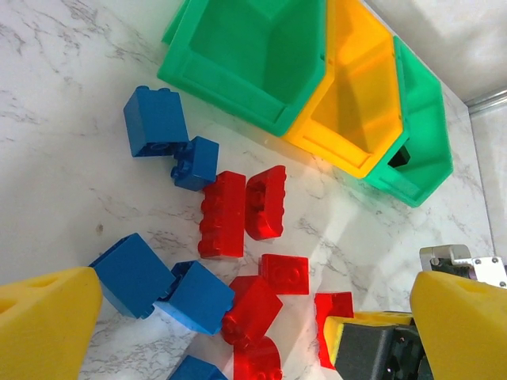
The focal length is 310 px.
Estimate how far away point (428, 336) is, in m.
0.086
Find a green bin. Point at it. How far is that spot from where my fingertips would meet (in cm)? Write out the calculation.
Where the fingertips would meet: at (255, 285), depth ≈ 9.5 cm
Green bin: at (247, 55), depth ≈ 32.4 cm
Ahead = object depth - fingertip depth = 32.4 - 9.5 = 22.9 cm
Right of the fingertips ≈ -0.6 cm
Down from the fingertips ≈ -16.9 cm
Total distance = √(ahead² + right² + down²) = √(22.9² + (-0.6)² + (-16.9)²) = 28.5 cm
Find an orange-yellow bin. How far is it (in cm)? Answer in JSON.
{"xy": [349, 123], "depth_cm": 37.9}
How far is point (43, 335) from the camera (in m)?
0.072
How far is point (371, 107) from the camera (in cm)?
36.1
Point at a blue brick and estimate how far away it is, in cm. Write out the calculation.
Pixel: (135, 277)
Edges: (108, 299), (157, 257)
Span in pixels = √((157 - 108)² + (299 - 257)²) = 65 px
Actual span ≈ 3.7 cm
Depth = focal length · actual span / span in pixels = 310 · 3.7 / 65 = 17.6 cm
